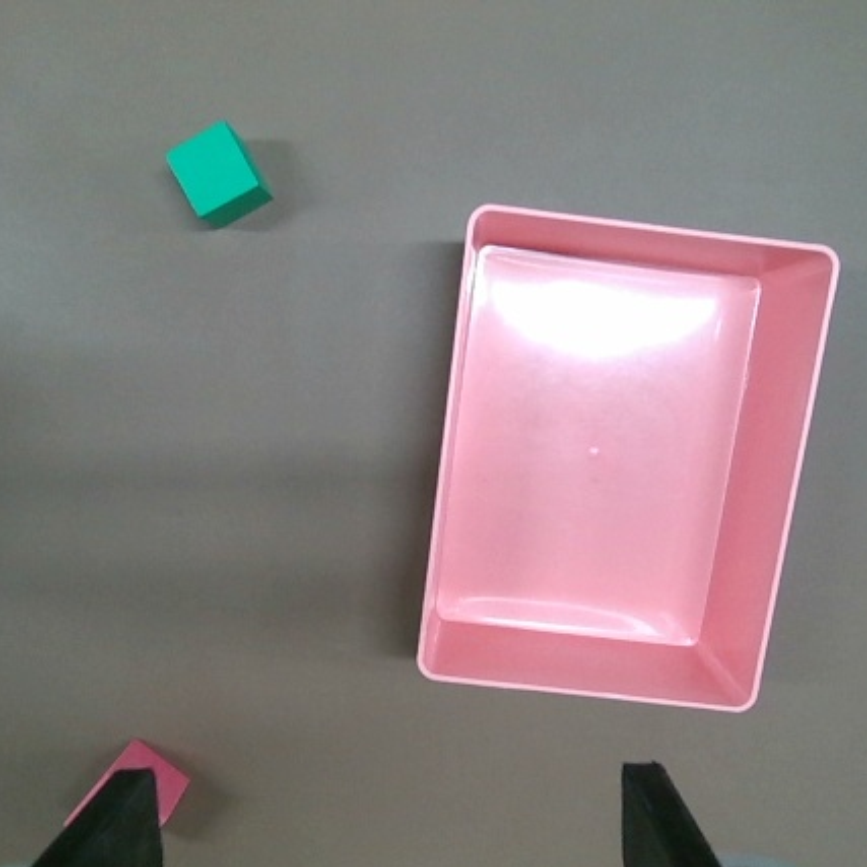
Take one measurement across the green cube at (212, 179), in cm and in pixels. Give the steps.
Physical size ≈ 5.2 cm
Edge pixels: (185, 195), (248, 159)
Size in the image = √((248 - 185)² + (195 - 159)²) = 73 px
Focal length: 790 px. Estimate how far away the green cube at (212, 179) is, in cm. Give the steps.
Depth = focal length · physical size / size in the image = 790 · 5.2 / 73 = 56.3 cm
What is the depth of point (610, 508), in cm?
63.9
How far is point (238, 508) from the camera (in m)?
0.642
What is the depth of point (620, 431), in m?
0.626
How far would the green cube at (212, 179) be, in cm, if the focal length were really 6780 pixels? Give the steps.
Depth = focal length · physical size / size in the image = 6780 · 5.2 / 73 = 483.0 cm
